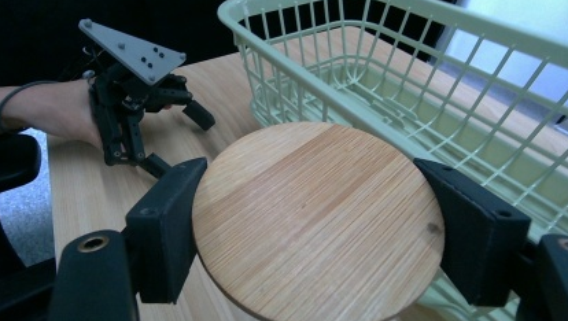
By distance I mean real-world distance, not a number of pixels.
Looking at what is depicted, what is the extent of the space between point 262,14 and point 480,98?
0.257m

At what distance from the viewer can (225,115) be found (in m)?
0.419

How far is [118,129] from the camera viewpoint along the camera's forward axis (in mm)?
288

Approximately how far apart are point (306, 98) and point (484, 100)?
0.927 feet

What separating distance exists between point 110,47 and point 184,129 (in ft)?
0.512

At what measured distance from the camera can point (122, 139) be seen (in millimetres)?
302

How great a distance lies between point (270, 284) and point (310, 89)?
164 millimetres

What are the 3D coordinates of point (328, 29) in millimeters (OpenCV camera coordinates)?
(58, -173, 392)

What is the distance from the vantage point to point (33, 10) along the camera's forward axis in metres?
0.880

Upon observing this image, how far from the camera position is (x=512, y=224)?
0.064 m

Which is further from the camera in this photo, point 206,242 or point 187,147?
point 187,147

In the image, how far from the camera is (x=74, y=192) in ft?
1.049

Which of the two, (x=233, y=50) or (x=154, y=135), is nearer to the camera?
(x=154, y=135)

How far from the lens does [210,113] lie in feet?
1.258

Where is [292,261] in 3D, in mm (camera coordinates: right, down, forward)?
(2, 24, 70)

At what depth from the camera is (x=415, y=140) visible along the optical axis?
0.357 m

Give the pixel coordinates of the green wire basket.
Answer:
[405,85]

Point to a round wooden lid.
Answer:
(314, 222)

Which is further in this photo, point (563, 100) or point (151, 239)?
point (563, 100)
